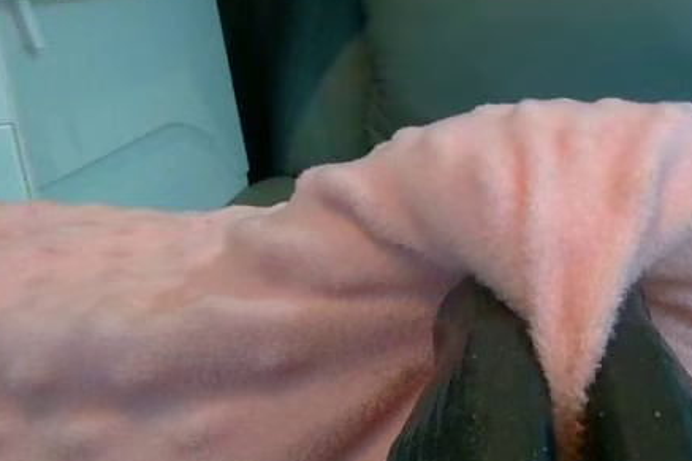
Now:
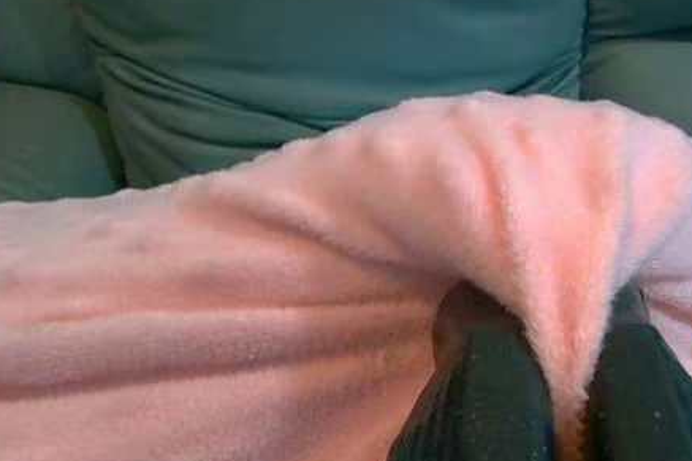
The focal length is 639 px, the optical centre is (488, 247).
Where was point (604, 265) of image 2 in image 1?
moved
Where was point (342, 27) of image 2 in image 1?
hidden
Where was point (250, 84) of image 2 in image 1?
hidden
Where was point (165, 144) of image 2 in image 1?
hidden
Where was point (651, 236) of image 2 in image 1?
moved
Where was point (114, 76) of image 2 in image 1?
hidden
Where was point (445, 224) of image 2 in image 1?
moved
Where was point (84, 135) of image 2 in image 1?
hidden
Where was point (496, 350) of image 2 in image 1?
on the gripper
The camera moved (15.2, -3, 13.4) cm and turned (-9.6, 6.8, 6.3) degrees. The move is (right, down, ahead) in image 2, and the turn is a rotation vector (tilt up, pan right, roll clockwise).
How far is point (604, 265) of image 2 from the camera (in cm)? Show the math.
Same point in image 1: it moved, so can't triangulate
Estimated depth: about 8.1 cm
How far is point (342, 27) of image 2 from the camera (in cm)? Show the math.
Same point in image 1: hidden, so can't triangulate
Estimated depth: about 62.2 cm
